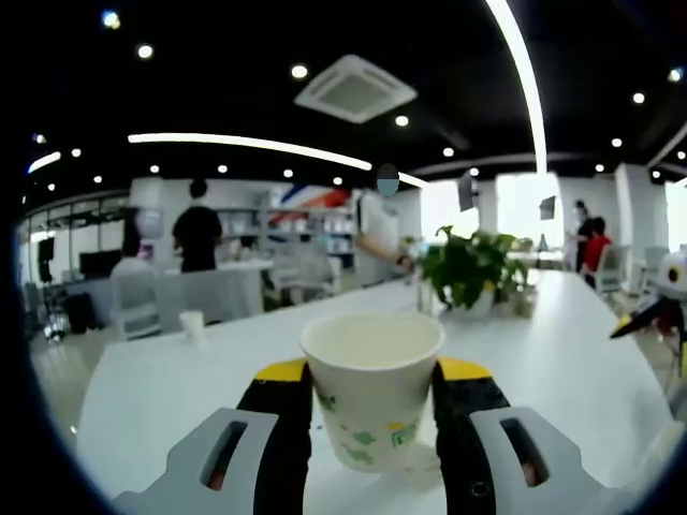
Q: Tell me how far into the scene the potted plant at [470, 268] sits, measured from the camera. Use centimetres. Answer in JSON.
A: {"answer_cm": 58.7}
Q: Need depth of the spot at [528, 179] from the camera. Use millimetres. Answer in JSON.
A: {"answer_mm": 4140}
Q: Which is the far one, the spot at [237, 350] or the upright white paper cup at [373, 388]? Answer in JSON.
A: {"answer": "spot at [237, 350]"}
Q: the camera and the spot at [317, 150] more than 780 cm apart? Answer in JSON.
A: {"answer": false}
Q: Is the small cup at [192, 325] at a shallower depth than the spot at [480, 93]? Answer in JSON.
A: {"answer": true}
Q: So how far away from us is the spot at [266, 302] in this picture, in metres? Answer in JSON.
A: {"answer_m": 2.599}
